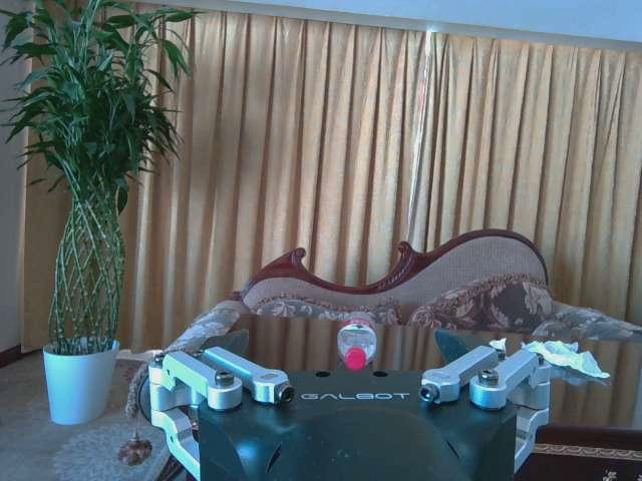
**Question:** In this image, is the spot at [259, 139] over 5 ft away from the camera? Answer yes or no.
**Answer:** Yes

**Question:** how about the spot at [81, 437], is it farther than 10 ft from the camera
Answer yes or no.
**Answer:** No

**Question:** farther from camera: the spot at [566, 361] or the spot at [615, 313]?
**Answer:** spot at [615, 313]

